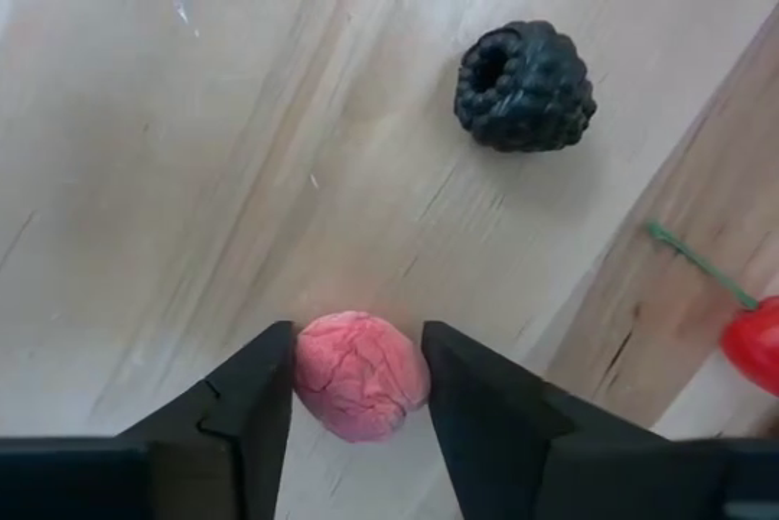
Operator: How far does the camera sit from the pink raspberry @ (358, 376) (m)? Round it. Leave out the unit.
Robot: 0.09
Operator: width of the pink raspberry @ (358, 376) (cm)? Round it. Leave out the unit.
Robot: 3
